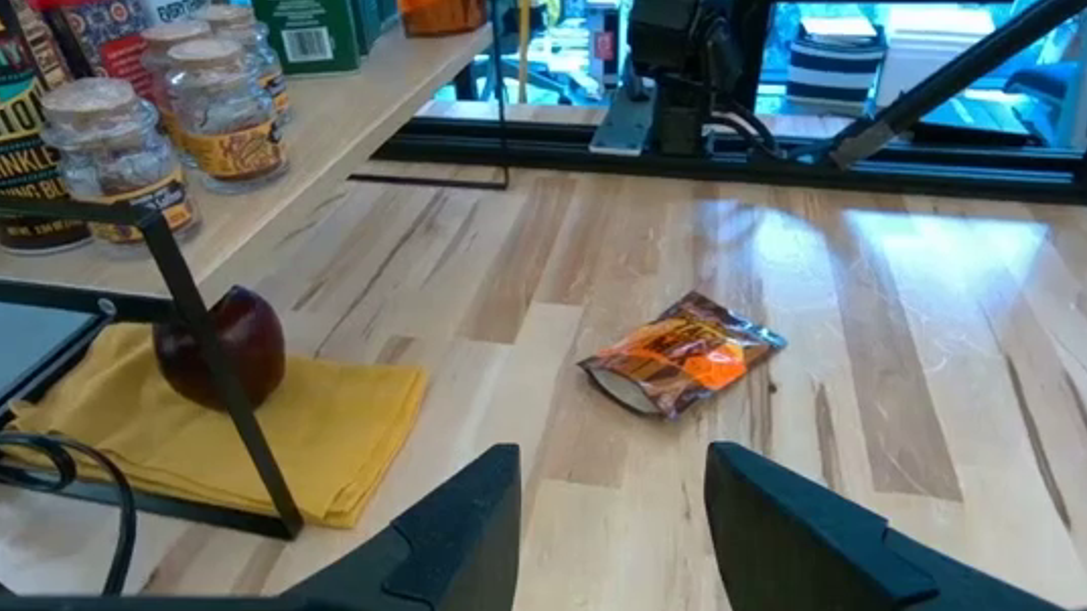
Dragging the small dark red apple at [248, 329] to the right in the image: away from the centre or toward the centre?
toward the centre
If the items were numbered upward starting from the bottom of the picture, which of the packet at [694, 350] or the jar at [222, 104] gets the larger number?
the jar
Wiping the photo from its right edge toward its left edge, which gets reached sooner, the small dark red apple at [248, 329] or the packet at [694, 350]?
the packet
To drag a selection box from the center of the jar at [222, 104] to the center of the packet at [694, 350] in top-origin pixel coordinates, would the y displacement be positive or negative?
positive
Cutting a taut straight cable from the camera to each object, which object, the packet at [694, 350] or the jar at [222, 104], gets the longer cable?
the packet
If a crop mistakenly cut the jar at [222, 104] out of the photo, which half was kept, right or left?
right
